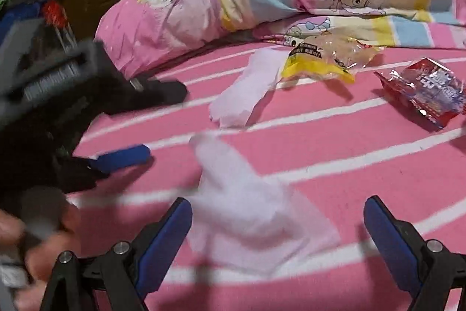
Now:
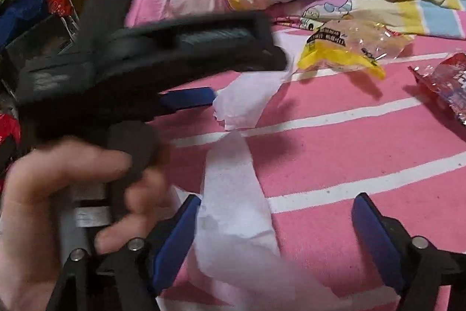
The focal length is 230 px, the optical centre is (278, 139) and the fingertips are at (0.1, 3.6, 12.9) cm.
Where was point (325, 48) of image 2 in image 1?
[304, 60]
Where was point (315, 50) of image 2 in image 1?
[296, 62]
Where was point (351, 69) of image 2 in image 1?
[326, 77]
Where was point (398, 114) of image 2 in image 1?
[366, 111]
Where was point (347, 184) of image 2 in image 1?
[325, 165]
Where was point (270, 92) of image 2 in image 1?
[259, 96]
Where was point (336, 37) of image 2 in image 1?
[313, 51]
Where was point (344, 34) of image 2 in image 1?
[321, 47]
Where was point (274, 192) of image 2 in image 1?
[264, 174]
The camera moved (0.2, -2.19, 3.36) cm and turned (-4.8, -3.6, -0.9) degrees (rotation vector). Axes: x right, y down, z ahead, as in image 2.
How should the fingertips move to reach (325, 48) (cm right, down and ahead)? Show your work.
In image 1: (304, 60)
Lens distortion: too large to triangulate
Depth by eye ~ 20.5 cm
Right of the camera ~ 4.5 cm
Down from the camera ~ -8.7 cm
From the fingertips = (right, down, depth) - fingertips = (4.5, -8.7, 20.5) - (0.1, 3.6, 12.9) = (4.4, -12.3, 7.6) cm
Between the fingers? no
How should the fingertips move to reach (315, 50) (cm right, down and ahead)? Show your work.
In image 1: (296, 62)
Lens distortion: too large to triangulate
Depth by eye ~ 20.7 cm
Right of the camera ~ 3.6 cm
Down from the camera ~ -8.5 cm
From the fingertips = (right, down, depth) - fingertips = (3.6, -8.5, 20.7) - (0.1, 3.6, 12.9) = (3.5, -12.1, 7.8) cm
Between the fingers? no
